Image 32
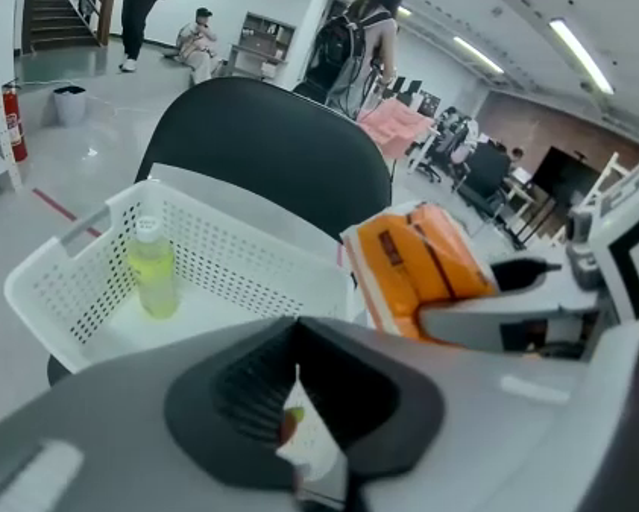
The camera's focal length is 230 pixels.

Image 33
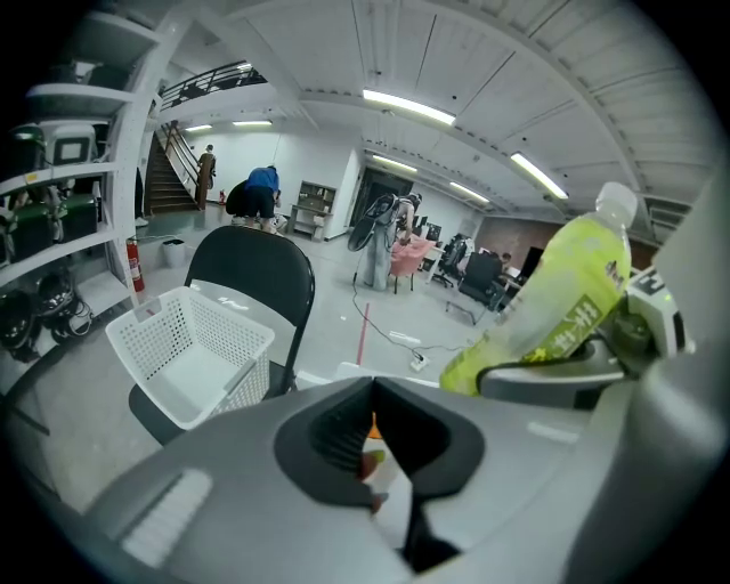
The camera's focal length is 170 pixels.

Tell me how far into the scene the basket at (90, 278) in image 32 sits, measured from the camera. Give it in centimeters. Approx. 22.9 cm.
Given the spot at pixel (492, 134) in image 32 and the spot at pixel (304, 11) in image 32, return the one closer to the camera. The spot at pixel (304, 11) in image 32.
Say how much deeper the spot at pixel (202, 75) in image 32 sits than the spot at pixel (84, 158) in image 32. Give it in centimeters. Approx. 127.1 cm.
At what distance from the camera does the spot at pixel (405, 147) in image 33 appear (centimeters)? Approx. 350.7 cm.
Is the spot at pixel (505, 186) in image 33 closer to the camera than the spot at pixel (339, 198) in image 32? Nope.
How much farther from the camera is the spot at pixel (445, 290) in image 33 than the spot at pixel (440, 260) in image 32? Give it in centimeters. 328.2 cm.
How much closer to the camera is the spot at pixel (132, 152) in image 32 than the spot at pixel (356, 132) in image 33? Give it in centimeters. 198.8 cm.
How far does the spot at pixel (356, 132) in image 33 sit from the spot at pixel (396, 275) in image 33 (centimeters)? Approx. 354.6 cm.
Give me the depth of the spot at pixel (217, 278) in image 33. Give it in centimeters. Approx. 40.6 cm.
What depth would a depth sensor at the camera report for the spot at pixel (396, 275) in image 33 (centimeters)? Approx. 238.4 cm.
